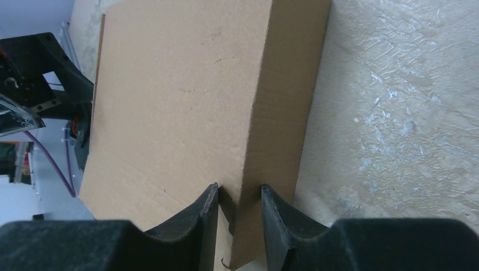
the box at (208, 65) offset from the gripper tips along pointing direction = 56 millimeters
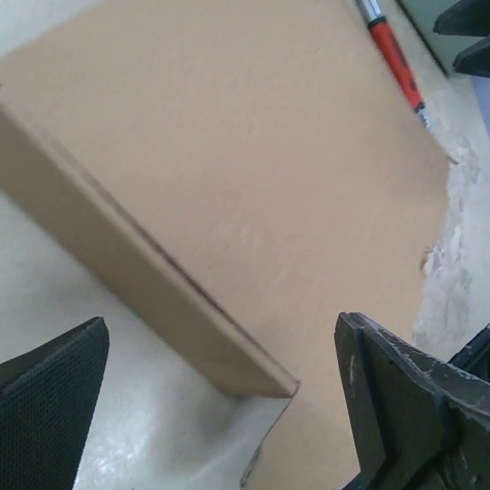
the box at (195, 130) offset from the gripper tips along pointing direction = 95 millimeters
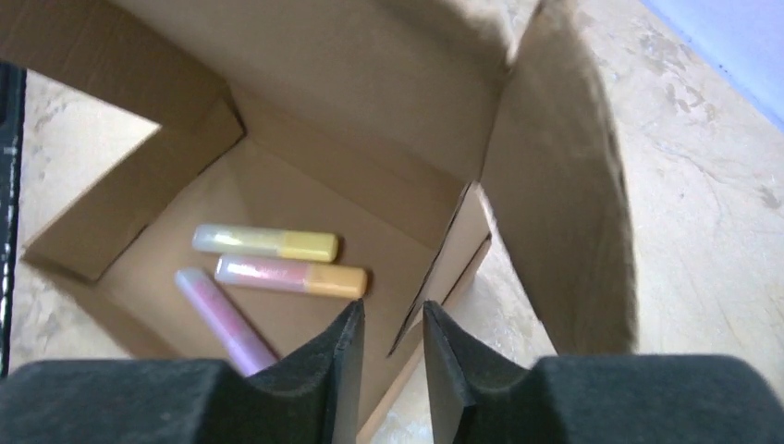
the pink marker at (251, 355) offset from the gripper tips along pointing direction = 46 millimeters
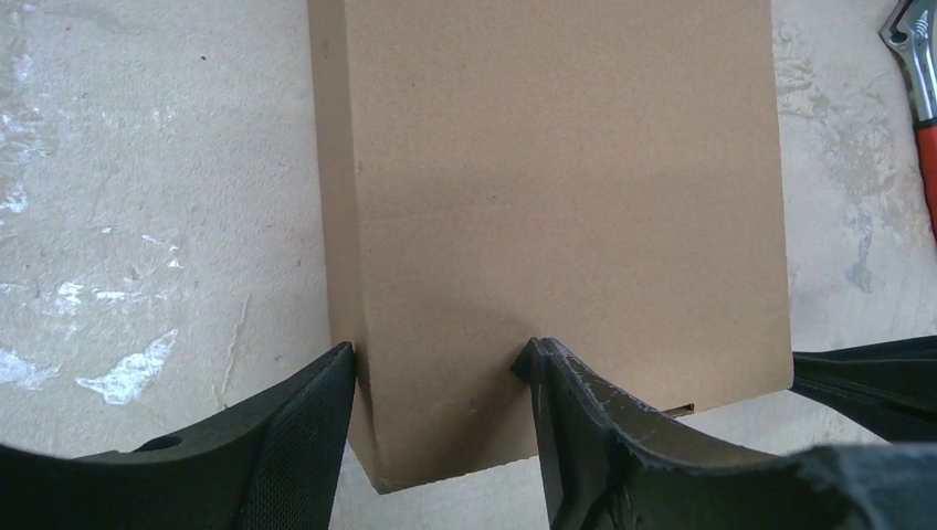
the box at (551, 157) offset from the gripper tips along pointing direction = 48 millimeters
